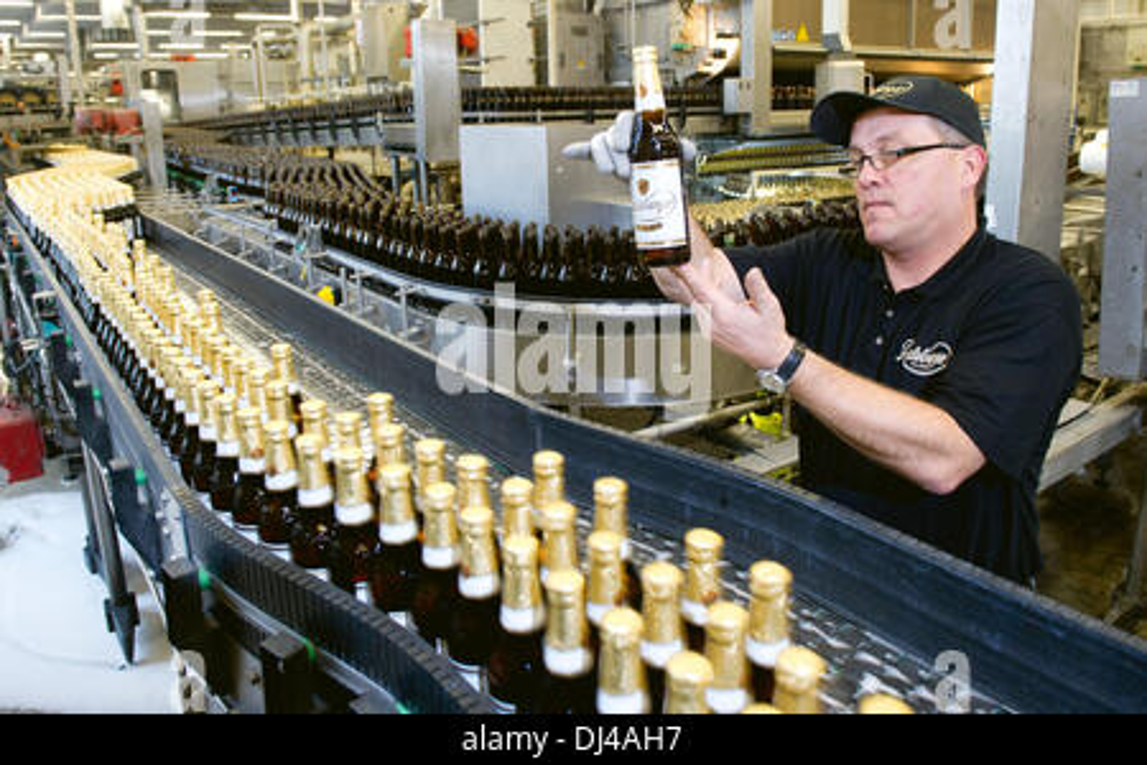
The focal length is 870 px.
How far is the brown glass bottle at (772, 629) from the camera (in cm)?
73.2
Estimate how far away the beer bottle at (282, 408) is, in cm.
119.5
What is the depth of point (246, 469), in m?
1.232
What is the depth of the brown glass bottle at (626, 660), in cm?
70.3
